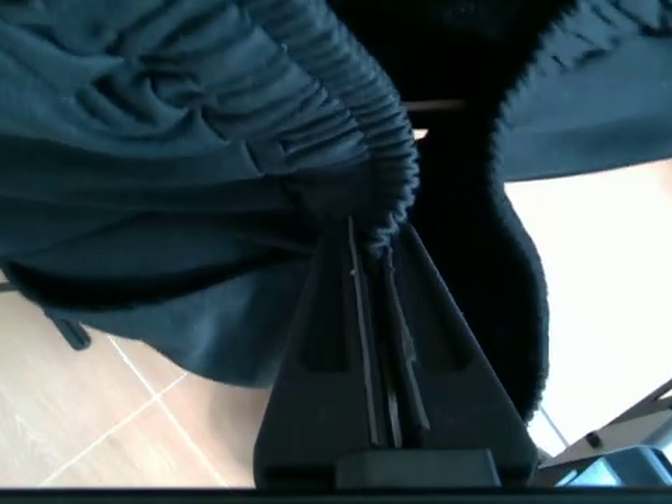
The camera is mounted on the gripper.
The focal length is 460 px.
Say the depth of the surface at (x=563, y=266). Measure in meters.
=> 1.36 metres
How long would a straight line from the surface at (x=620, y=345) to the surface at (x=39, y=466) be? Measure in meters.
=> 1.65 metres
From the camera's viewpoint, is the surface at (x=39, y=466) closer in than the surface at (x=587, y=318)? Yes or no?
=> Yes
